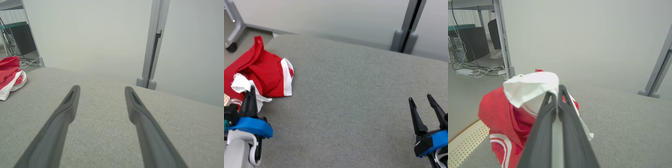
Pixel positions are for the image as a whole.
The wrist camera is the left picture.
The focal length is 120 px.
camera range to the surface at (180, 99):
350 mm
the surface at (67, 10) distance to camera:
687 mm
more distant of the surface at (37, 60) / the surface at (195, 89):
The surface at (37, 60)
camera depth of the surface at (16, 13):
2050 mm
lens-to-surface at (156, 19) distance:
516 mm
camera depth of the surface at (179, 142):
217 mm
